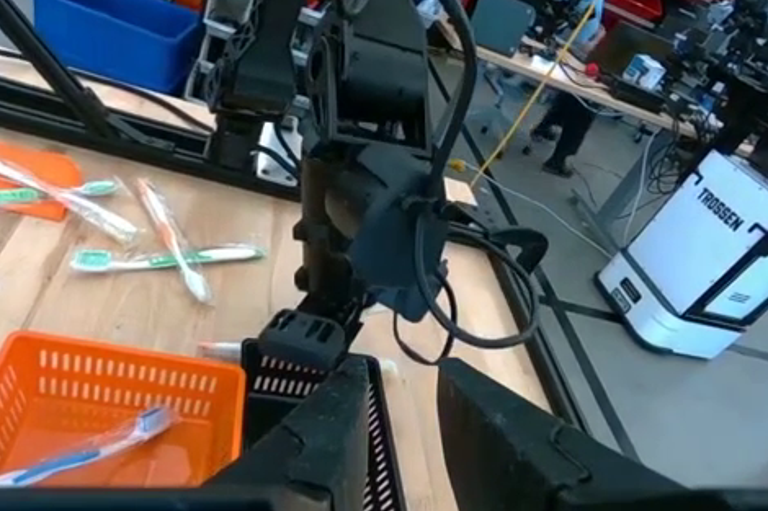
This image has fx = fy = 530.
In a right-to-left scan of the image, is the toothbrush @ (93,260) met before or after the midpoint?
A: before B: after
B
If the toothbrush @ (93,260) switched sides relative to the gripper, would it end up on the camera's right?
A: yes B: no
A
